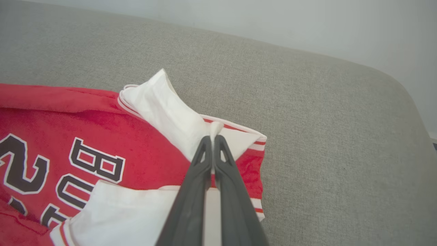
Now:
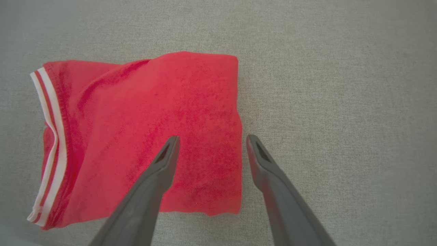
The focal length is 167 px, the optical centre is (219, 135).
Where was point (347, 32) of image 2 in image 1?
[325, 147]
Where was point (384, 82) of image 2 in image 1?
[354, 219]
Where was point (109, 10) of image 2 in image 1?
[91, 59]
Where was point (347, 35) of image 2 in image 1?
[324, 150]
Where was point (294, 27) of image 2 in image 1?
[270, 130]
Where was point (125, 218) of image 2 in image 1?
on the gripper
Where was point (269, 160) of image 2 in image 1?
on the gripper
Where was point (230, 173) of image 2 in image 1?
out of view
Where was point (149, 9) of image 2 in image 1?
[130, 70]
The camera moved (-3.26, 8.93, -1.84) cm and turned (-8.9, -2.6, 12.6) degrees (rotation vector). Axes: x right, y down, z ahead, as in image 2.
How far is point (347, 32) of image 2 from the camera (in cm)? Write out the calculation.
Same point in image 1: (325, 147)
Lens distortion: small
Corrected for the turn = (325, 147) rotated by (8.9, 2.6, -12.6) degrees = (334, 96)
Parallax in y = 96 − 32 = 64 px
Pixels from centre = 96 − 135 = -39 px
Depth = (focal length × move down − pixels from centre × move ahead) ÷ parallax = (167 × 8.93 − (-39) × (-1.84)) ÷ 64 = (1491.31 − 71.76) ÷ 64 = 1419.55 ÷ 64 = 22.2 cm
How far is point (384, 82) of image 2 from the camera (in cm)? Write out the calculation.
Same point in image 1: (354, 219)
Lens distortion: too large to triangulate
Estimated depth ≈ 18.8 cm
